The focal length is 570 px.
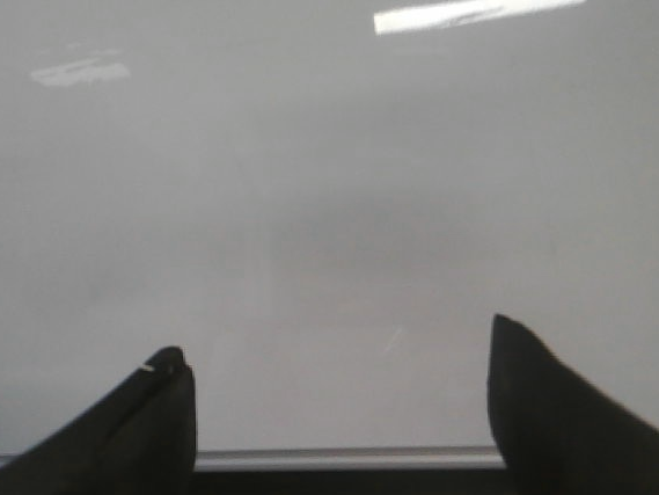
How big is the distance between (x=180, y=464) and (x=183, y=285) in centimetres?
31.2

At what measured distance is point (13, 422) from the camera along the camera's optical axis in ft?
1.593

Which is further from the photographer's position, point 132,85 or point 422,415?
point 422,415

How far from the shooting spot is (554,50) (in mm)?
319

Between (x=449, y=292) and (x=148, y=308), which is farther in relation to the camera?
(x=148, y=308)

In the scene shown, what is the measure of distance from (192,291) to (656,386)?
32.4 cm

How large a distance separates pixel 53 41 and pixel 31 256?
0.156 meters

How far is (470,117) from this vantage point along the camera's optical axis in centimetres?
33.8

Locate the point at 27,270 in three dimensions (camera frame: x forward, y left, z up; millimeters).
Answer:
(428, 223, -17)

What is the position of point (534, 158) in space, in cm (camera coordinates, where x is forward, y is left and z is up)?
(34.1, -12.3, 5.4)

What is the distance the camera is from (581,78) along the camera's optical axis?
32.2 centimetres

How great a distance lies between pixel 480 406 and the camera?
0.410 meters

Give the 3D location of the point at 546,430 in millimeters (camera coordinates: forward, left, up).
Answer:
(91, -34, -29)

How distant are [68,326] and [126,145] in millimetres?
155

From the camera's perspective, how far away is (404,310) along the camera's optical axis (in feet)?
1.278

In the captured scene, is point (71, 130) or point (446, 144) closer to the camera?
point (446, 144)

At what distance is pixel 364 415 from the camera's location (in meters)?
0.427

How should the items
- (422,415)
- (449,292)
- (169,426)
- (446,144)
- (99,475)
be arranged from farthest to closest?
(422,415) > (449,292) > (446,144) > (169,426) > (99,475)

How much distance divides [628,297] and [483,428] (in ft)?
0.446

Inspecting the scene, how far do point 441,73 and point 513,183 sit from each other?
0.263 ft

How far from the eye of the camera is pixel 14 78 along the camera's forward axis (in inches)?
14.77

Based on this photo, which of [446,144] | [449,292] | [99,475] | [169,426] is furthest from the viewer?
[449,292]

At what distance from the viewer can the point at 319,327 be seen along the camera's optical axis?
15.93 inches
